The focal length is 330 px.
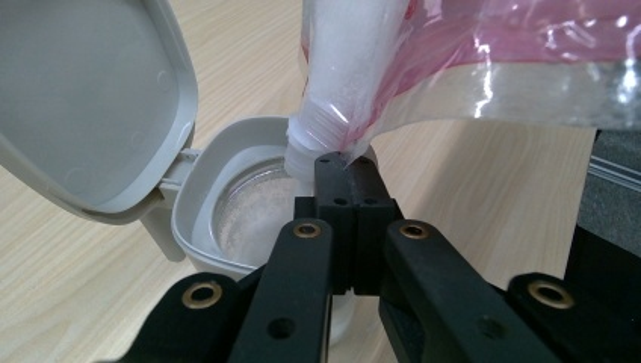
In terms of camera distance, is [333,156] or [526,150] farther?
[526,150]

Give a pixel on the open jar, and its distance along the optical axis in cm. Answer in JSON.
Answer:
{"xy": [229, 220], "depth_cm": 14.4}

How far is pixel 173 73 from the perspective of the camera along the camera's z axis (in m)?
0.139

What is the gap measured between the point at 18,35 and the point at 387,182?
0.221m

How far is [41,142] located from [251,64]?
1.002 feet

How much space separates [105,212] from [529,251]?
0.792 ft

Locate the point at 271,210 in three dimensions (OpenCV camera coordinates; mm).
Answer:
(-22, 13, 148)

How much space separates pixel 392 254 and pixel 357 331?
136 millimetres

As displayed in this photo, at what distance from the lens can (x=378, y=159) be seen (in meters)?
0.273

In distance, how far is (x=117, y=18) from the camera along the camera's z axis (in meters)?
0.110

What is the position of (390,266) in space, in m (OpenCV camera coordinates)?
(0.016, 0.020, 0.076)

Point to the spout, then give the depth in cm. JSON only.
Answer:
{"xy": [313, 139], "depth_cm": 13.3}

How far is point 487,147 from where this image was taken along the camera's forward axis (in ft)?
0.918

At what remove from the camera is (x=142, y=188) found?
0.396ft

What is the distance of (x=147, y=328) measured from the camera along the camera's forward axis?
52 mm

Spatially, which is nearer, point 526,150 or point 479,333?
point 479,333

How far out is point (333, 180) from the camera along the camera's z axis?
101 millimetres

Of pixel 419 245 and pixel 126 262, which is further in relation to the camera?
pixel 126 262

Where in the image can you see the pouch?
(455, 68)

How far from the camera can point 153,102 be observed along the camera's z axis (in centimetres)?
13.0
